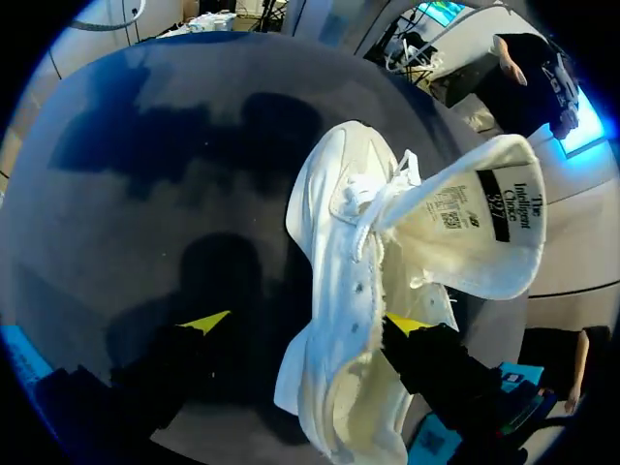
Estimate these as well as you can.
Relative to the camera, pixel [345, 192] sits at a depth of 12.5 centimeters.
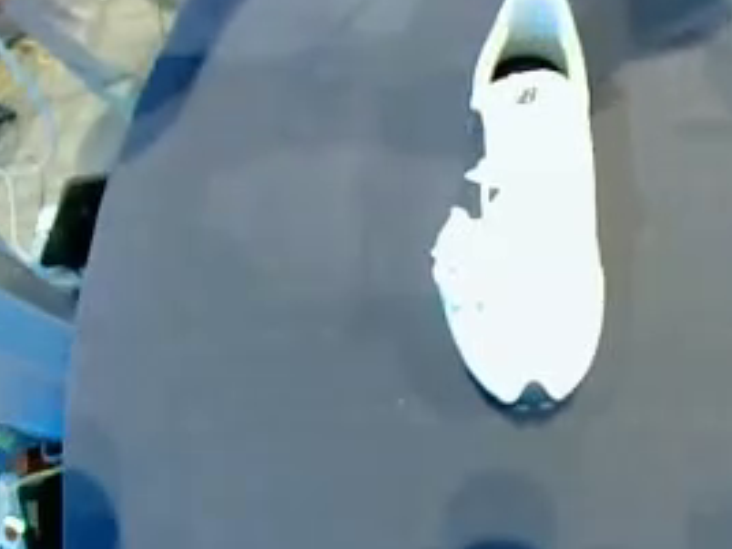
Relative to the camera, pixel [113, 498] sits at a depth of 41.6 centimeters.
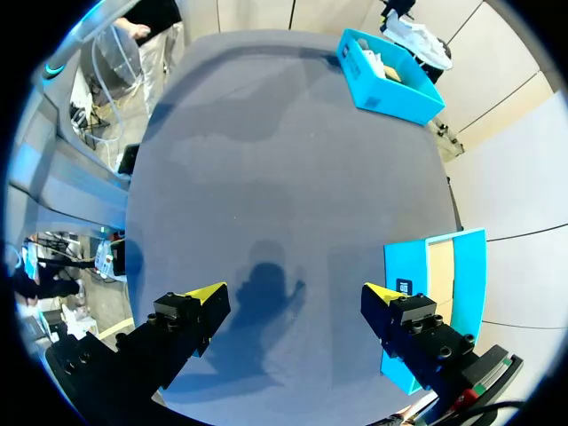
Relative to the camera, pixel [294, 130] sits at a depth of 43.2 centimeters.
